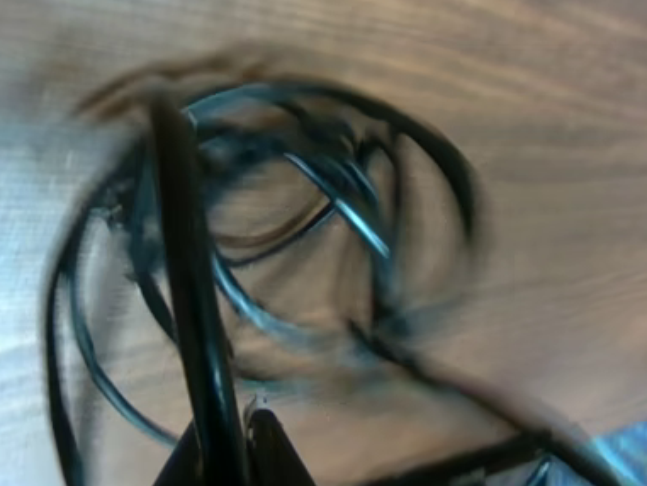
The real-world distance between pixel <145, 118> and pixel <253, 374> is approximately 16.4 cm.
Looking through the camera, pixel <253, 374> is about 29.9 cm away.
The segment joining pixel <603, 425> and pixel <73, 75> has a length of 70.1 cm.
